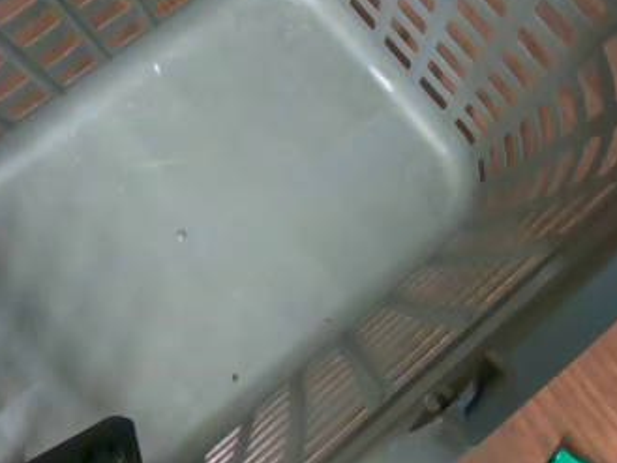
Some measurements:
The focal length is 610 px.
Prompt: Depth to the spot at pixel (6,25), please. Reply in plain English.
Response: Estimated at 0.350 metres.

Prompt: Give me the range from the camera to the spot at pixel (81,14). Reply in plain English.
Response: Somewhere near 0.376 metres.

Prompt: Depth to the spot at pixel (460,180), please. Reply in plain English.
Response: About 0.422 metres from the camera.

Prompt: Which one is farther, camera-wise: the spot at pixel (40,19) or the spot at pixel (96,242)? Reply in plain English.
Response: The spot at pixel (96,242), by depth.

